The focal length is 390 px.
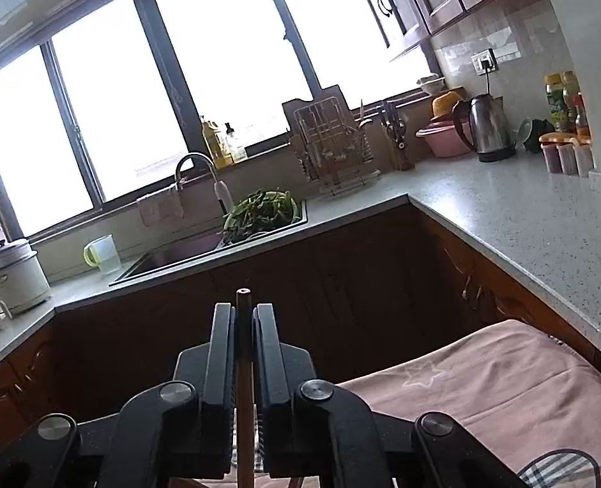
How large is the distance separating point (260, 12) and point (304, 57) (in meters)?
0.334

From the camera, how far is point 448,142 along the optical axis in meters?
1.466

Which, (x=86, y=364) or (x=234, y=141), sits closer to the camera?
(x=86, y=364)

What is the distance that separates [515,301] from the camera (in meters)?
0.649

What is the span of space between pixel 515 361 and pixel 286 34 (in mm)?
1826

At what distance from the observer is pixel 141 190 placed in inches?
76.43

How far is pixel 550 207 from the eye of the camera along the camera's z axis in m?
0.715

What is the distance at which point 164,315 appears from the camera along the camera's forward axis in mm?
1349

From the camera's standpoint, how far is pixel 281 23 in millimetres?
1775

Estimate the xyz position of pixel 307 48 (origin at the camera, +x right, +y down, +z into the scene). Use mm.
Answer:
(61, -977, 1811)

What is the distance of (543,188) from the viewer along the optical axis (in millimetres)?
819

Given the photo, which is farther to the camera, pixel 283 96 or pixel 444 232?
pixel 283 96

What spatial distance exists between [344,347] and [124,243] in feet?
3.931

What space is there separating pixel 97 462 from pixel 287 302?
1289 millimetres

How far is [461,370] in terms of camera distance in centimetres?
48.2

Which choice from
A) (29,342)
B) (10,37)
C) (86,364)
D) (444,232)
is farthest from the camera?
(10,37)

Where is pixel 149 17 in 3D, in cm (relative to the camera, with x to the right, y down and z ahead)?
(-76.4, -119.7, 171.6)

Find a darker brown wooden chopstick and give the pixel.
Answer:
(244, 464)
